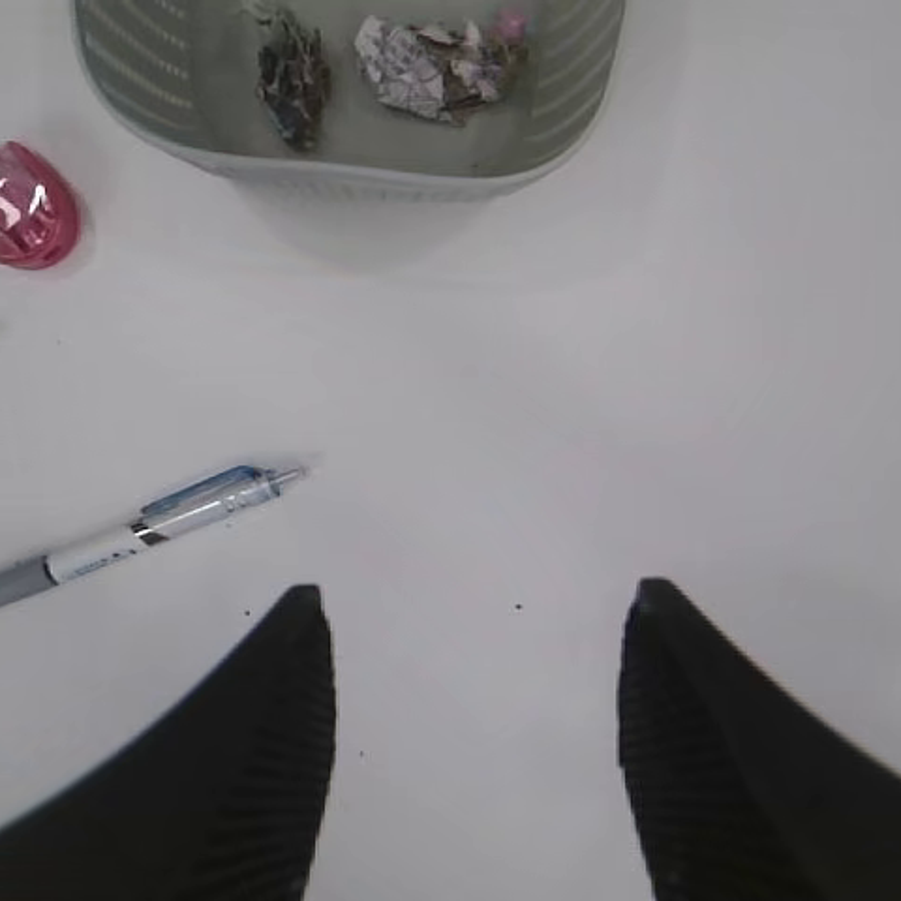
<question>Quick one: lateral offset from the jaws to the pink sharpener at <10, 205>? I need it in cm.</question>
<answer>Left: 16 centimetres.</answer>
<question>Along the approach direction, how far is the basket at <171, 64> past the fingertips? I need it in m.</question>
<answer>0.24 metres.</answer>
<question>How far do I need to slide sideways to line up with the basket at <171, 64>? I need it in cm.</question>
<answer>Left: 10 centimetres.</answer>
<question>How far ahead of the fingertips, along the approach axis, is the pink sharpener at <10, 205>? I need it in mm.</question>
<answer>227 millimetres.</answer>
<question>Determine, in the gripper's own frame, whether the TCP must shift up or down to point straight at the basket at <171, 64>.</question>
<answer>Up.</answer>
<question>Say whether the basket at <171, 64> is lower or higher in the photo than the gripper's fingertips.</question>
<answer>Higher.</answer>
